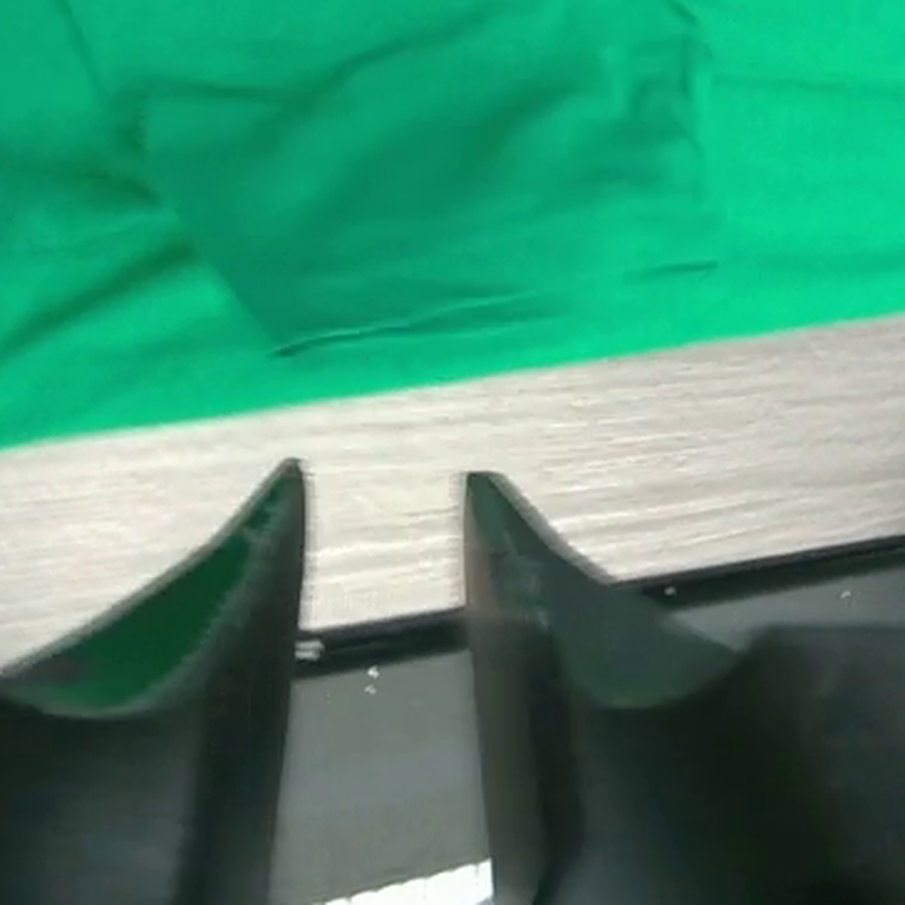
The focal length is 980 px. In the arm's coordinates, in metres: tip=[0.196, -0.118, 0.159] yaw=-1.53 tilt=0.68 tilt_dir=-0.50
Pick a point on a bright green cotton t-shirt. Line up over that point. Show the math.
Bright green cotton t-shirt: at (251, 85)
Where the gripper would land: (199, 282)
Error right in the picture ≈ 0.017 m
Error up in the picture ≈ 0.053 m
Picture right, in the arm's axes = (cos(yaw), sin(yaw)) = (cos(-1.53), sin(-1.53)) = (0.041, -0.999)
Picture up, in the arm's axes = (-sin(yaw), cos(yaw)) = (0.999, 0.041)
Move = error right × picture right + error up × picture up = 0.017 × (0.041, -0.999) + 0.053 × (0.999, 0.041) = (0.054, -0.015) m
Target = tip + move = (0.196, -0.118) + (0.054, -0.015) = (0.250, -0.133) m
Distance to move = √(0.054² + (-0.015)²) = 0.056 m
Already lined up (within 0.02 m)? 0.056 ≥ 0.02, so no
